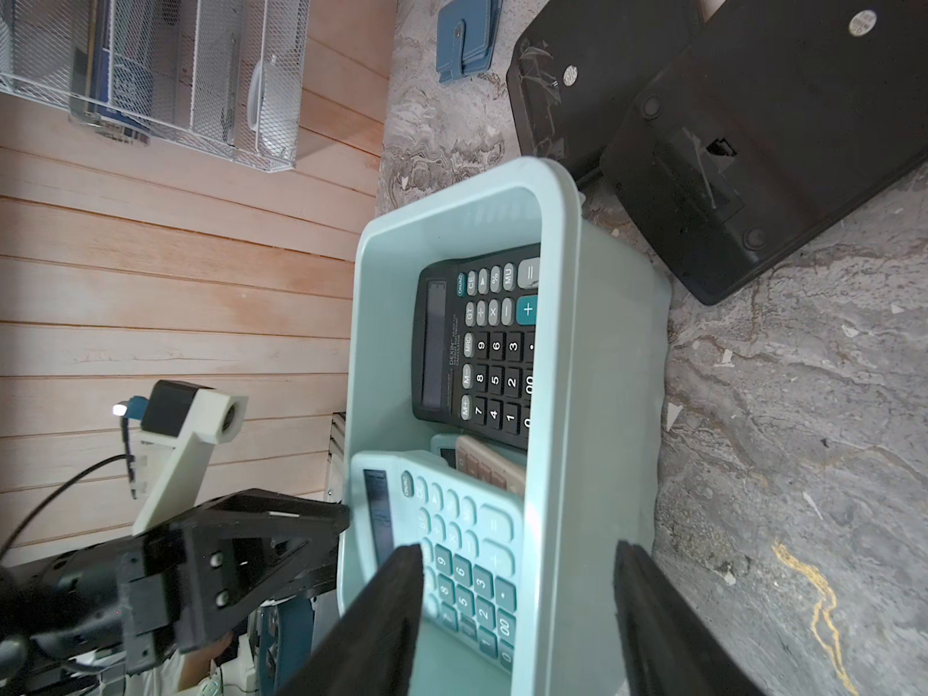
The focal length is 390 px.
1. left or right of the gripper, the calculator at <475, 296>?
left
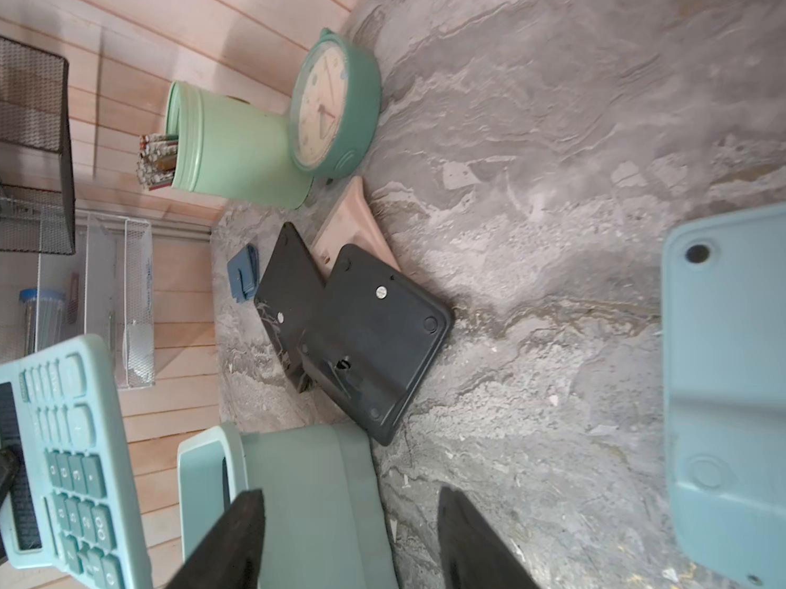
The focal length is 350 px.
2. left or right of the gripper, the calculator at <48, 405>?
left
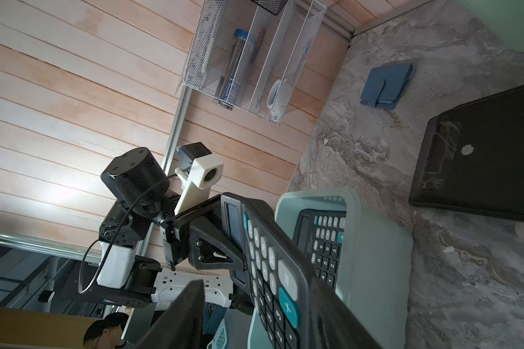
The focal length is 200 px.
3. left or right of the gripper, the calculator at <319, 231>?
right
